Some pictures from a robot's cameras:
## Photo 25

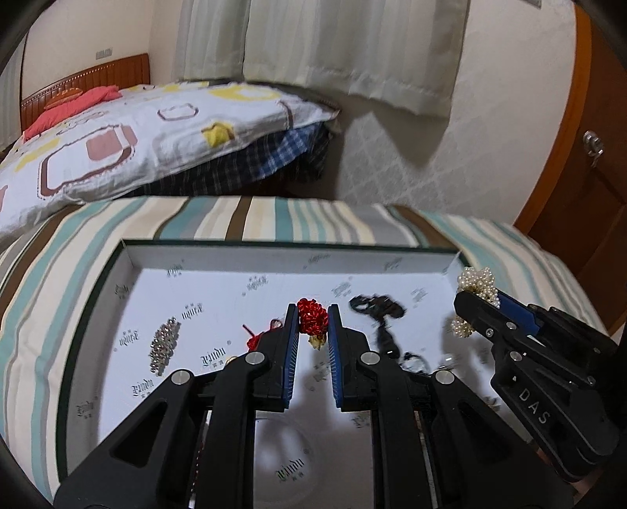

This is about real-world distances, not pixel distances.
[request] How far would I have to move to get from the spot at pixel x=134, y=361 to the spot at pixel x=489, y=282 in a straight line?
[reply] 25.1 centimetres.
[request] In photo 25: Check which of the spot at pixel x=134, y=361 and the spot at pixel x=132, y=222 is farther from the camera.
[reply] The spot at pixel x=132, y=222.
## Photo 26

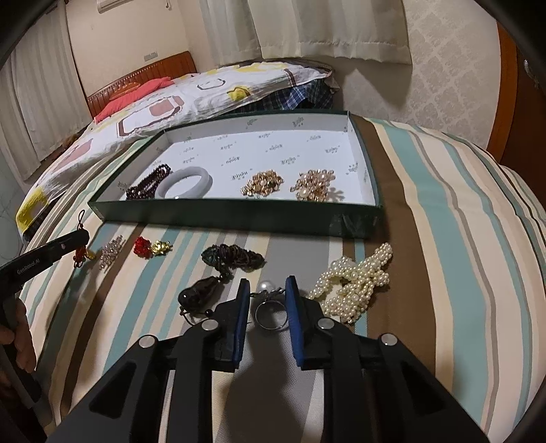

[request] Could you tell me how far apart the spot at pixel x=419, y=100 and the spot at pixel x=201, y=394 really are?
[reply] 88.6 centimetres.
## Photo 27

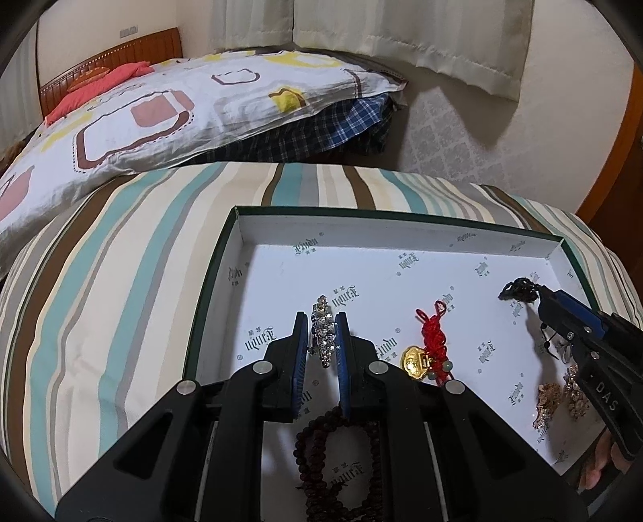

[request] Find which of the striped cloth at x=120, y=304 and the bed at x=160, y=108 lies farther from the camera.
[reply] The bed.
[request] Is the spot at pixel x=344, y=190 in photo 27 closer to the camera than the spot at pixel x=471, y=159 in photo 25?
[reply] Yes.
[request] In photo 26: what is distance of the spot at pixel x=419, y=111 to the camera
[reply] 50.6 centimetres.
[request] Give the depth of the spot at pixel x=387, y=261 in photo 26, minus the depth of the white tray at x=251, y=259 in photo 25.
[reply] -6.4 centimetres.
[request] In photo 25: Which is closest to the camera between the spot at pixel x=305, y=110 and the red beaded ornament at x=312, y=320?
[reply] The red beaded ornament at x=312, y=320.
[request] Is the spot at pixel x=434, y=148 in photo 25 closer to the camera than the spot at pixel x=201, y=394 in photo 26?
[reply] No.
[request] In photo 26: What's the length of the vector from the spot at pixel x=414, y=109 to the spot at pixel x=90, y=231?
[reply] 96.7 centimetres.
